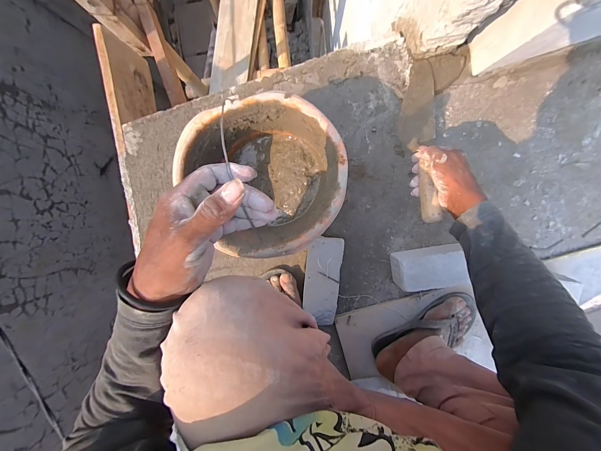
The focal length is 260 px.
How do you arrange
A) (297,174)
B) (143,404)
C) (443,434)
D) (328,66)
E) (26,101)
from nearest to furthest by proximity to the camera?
(143,404) → (443,434) → (297,174) → (328,66) → (26,101)

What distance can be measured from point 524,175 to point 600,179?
16.8 cm

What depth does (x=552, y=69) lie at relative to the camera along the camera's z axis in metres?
0.54

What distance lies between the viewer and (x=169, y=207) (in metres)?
0.21

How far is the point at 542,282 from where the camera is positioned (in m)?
0.29

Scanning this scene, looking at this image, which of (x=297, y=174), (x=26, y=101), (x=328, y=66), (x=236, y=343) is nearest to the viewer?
(x=236, y=343)

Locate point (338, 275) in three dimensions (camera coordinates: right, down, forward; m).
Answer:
(0.081, 0.107, 0.552)

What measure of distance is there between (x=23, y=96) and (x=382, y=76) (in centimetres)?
220.8

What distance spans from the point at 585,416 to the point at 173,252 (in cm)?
33.6

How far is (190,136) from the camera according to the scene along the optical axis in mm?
377

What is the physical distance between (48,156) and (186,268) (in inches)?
87.01

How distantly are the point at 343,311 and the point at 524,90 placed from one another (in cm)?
60.6

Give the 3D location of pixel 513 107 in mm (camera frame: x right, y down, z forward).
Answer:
(443, -246, 539)

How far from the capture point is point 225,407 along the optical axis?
0.616ft

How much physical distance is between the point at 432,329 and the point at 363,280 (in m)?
0.17

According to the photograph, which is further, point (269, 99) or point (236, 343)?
point (269, 99)

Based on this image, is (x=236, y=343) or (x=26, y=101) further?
(x=26, y=101)

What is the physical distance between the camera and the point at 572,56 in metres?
0.53

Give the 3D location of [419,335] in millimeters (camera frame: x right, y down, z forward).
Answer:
(253, 233, 551)

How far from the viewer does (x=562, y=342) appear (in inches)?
10.10

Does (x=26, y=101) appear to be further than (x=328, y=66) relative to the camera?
Yes

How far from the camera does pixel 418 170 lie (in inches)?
17.81

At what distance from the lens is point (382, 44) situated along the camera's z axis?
1.674 feet
